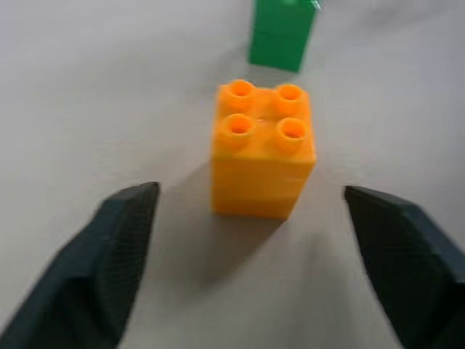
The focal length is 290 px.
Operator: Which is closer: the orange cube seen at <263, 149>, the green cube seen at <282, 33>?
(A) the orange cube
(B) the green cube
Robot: (A)
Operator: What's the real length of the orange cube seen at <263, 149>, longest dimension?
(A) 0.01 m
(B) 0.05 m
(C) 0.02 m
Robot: (B)
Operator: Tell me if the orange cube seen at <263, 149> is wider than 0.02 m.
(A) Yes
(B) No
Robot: (A)
